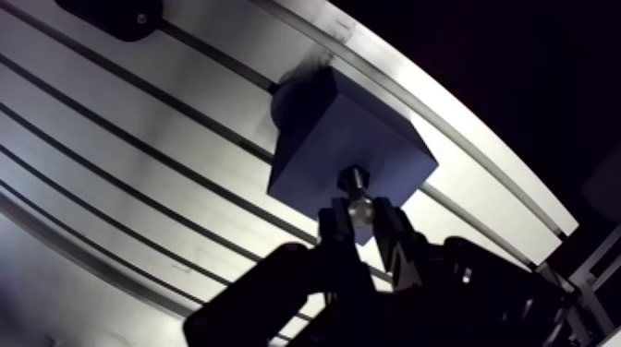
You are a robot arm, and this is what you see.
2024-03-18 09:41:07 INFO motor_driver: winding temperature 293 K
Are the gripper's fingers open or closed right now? The fingers are nearly closed, with a small shiny round piece between their tips.
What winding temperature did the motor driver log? 293 K
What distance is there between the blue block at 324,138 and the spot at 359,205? 43 millimeters.
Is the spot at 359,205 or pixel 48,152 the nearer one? The spot at 359,205.
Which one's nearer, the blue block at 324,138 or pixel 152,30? The blue block at 324,138.
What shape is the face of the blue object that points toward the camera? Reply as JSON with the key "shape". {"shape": "square"}
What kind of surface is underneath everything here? It is a pale, shiny surface with long dark grooves running across it.
